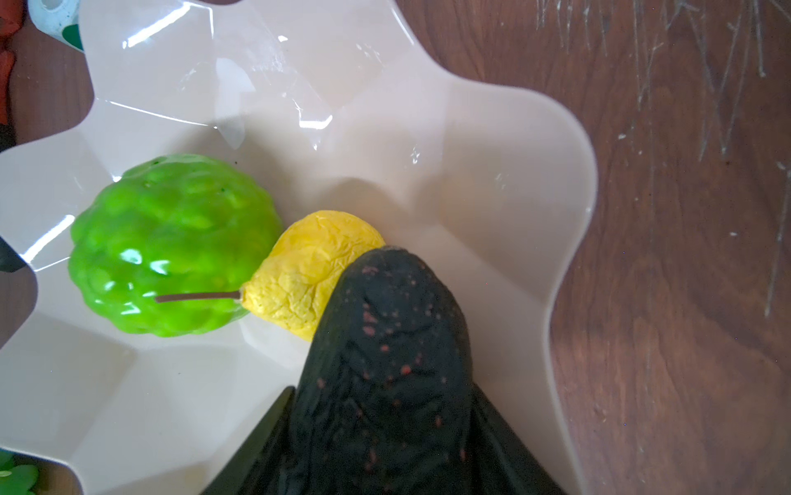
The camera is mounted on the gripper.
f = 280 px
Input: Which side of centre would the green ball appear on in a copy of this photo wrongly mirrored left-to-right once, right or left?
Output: right
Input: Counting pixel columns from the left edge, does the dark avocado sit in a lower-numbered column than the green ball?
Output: no
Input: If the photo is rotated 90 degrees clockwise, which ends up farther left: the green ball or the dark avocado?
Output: the dark avocado
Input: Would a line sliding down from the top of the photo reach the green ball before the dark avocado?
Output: yes
